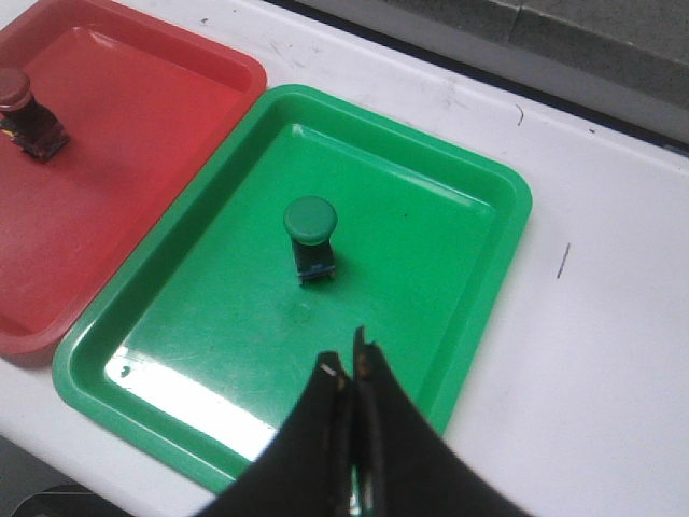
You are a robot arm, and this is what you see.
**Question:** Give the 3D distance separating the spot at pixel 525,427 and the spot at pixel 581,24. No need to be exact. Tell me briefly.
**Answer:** Just about 336 millimeters.

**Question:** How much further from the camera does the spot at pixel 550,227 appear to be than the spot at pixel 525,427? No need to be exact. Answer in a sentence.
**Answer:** The gap is 87 millimeters.

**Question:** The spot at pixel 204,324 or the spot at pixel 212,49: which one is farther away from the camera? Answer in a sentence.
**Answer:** My answer is the spot at pixel 212,49.

